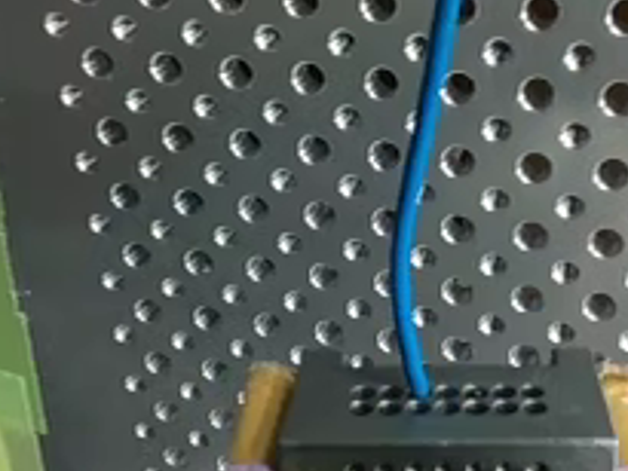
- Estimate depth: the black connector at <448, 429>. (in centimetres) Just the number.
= 11.9
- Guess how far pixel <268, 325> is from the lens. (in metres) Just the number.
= 0.292
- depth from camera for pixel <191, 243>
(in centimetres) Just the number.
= 28.3
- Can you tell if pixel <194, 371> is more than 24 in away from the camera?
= No.
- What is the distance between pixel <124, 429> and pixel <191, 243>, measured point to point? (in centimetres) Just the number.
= 8.7
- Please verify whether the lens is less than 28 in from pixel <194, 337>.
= Yes.
